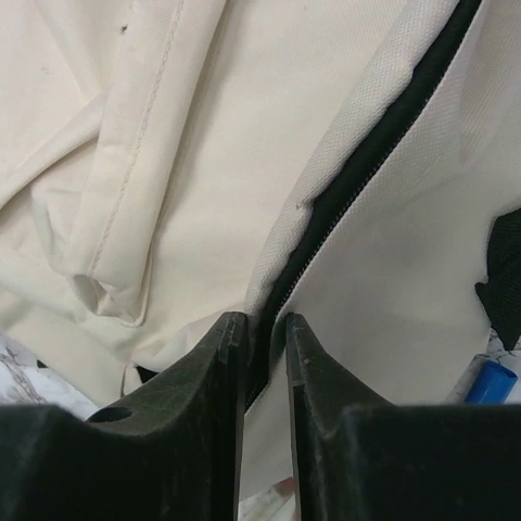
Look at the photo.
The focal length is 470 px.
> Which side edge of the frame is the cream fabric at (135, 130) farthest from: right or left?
right
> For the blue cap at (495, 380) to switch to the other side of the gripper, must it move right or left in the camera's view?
left
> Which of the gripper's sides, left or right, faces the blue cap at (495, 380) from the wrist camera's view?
right
